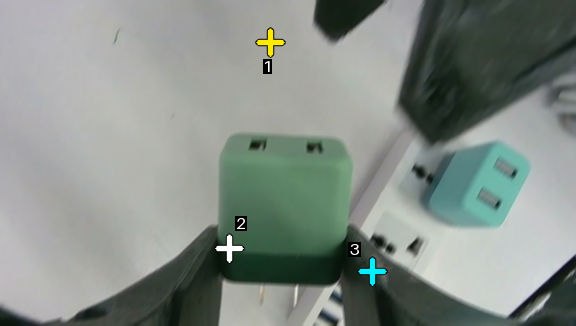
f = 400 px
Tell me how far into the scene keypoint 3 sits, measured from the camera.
97 millimeters from the camera.

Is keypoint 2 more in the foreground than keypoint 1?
yes

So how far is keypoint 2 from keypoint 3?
My estimate is 47 millimeters.

